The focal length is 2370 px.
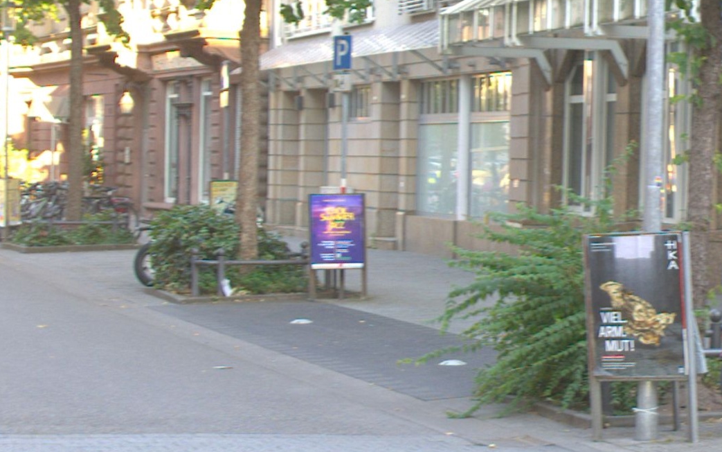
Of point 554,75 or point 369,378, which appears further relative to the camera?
point 554,75

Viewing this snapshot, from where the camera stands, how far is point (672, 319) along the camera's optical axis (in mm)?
14176

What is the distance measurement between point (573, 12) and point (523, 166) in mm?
7370

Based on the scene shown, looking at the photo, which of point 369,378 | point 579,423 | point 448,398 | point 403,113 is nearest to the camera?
point 579,423

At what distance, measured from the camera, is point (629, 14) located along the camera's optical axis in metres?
26.7

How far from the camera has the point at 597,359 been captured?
1563cm

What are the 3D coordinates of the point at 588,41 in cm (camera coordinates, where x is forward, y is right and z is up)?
(3034, 291, 235)

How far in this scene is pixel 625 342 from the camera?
47.0ft

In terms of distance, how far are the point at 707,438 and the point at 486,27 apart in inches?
731

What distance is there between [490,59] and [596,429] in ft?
72.7

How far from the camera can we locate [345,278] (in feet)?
95.9

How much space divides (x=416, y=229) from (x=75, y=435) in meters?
28.2

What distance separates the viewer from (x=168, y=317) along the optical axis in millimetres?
25976

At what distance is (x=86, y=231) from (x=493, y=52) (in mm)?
11644

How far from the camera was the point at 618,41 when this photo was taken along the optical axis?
30434 millimetres

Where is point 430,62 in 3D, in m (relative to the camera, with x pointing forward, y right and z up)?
(40.28, 1.18, 2.75)

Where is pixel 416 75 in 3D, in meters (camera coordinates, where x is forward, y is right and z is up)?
(40.52, 0.95, 2.55)

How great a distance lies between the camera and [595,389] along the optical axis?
1536cm

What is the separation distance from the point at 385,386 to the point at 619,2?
33.7 ft

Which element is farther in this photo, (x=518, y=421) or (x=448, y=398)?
(x=448, y=398)

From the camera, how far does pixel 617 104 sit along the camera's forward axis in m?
31.9

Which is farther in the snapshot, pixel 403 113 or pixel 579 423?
pixel 403 113

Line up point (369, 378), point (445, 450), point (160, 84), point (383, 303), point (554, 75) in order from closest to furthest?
point (445, 450) < point (369, 378) < point (383, 303) < point (554, 75) < point (160, 84)
